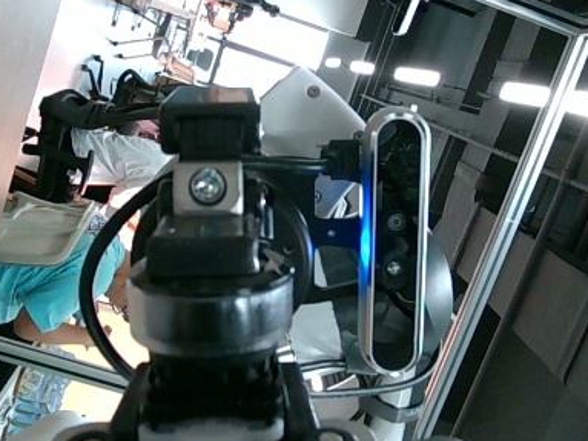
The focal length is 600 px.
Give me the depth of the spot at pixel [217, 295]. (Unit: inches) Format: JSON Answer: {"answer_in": 4.7}
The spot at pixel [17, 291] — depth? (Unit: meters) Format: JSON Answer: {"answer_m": 2.013}
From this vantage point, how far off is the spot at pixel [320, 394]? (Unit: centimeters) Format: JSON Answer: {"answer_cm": 32.5}
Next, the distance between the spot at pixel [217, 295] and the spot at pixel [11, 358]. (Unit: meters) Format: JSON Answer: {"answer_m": 1.438}
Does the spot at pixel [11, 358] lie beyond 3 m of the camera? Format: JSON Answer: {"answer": false}
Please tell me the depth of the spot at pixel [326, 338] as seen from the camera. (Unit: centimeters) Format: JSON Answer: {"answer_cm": 30.1}
